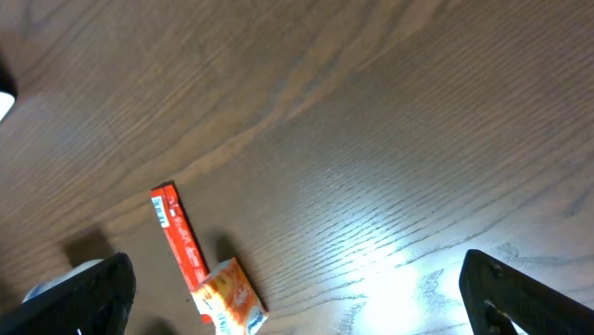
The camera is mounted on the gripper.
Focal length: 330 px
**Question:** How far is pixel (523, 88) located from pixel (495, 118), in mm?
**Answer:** approx. 27 mm

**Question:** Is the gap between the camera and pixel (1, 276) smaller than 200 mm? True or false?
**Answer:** false

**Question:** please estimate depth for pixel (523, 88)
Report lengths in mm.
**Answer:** approx. 233 mm

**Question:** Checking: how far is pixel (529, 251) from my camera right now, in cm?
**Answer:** approx. 25.9 cm

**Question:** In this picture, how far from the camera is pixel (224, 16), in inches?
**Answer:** approx. 11.0 in

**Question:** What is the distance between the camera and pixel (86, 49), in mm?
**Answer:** approx. 327 mm

